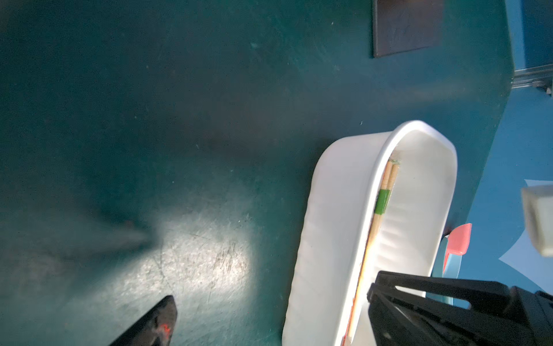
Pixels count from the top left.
Which is farther away in this picture, the surface at <450, 285> or the surface at <457, 198>?
the surface at <457, 198>
What's the z-distance of the surface at <427, 245> from the camera in m?
about 0.209 m
what is distance between the surface at <427, 245> and the surface at <457, 198>
In m, please.
about 0.337 m
For the log: distance between the surface at <338, 258> and the surface at <450, 285> in m?
about 0.110 m
How far from the camera would you say the surface at <153, 156> is in m?
about 0.104 m
How far back from the lens is the surface at <373, 233> in m?
about 0.215 m
In this photo, does the surface at <48, 134> lie less than 0.05 m from the point the shot was taken from?
no
Is the surface at <338, 258> nearer than 0.07 m to the camera or not?
no
